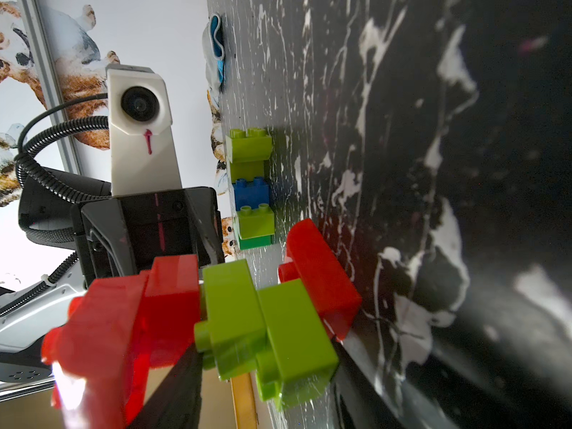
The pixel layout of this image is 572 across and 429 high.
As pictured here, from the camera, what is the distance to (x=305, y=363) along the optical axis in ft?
0.234

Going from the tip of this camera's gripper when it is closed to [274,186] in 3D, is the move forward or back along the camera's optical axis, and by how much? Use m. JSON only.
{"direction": "forward", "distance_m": 0.097}

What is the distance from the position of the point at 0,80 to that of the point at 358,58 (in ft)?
3.112

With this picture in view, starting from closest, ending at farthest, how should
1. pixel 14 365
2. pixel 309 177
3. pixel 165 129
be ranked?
pixel 309 177 → pixel 165 129 → pixel 14 365

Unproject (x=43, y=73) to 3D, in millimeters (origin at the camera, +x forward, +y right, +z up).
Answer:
(575, -628, 341)

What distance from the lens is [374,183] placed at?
0.252 feet

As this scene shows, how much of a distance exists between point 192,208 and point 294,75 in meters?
0.095

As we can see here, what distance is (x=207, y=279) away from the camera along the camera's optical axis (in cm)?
9.0

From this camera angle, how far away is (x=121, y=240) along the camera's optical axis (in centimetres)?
13.4

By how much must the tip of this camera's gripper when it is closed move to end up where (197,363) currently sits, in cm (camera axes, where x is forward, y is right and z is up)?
(-1.2, -2.4, 0.3)

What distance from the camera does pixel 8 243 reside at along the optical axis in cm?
64.5

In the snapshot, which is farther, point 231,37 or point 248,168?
point 231,37

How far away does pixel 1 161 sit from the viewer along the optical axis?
60.1 cm

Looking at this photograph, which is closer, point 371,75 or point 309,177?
point 371,75

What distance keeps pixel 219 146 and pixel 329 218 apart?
708 mm

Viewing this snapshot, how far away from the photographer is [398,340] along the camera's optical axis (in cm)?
7.6

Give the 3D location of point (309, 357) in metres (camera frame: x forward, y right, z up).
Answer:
(0.072, 0.007, -0.040)

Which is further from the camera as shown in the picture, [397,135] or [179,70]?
[179,70]

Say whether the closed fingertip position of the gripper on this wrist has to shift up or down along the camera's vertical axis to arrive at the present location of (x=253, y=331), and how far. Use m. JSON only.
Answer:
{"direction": "up", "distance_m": 0.017}

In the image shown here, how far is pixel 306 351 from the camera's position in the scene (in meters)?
0.074

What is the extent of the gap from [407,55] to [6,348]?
47.1 centimetres

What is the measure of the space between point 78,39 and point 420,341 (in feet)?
2.990

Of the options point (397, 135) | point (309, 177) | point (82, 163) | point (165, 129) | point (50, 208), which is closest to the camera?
point (397, 135)

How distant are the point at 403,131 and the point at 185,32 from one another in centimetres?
81.1

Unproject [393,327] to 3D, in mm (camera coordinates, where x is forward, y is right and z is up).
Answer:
(77, 33, -33)

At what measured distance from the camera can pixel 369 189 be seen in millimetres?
79

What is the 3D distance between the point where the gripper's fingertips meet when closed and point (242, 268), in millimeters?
34
